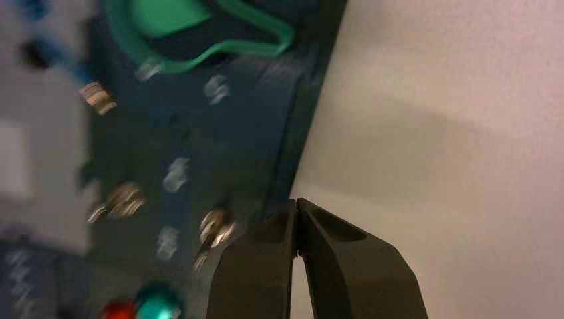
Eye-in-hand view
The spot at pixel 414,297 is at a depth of 6.9 centimeters.
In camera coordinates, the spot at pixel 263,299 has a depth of 6.9 centimeters.
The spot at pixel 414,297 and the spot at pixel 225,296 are 4.6 centimeters apart.
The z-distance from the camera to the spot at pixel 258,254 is 8.1 centimeters.
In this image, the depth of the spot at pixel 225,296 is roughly 6.9 centimeters.
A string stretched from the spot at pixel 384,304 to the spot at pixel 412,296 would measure 0.7 centimeters.
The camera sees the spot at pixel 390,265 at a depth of 7.3 centimeters.
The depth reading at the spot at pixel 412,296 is 6.9 centimeters.
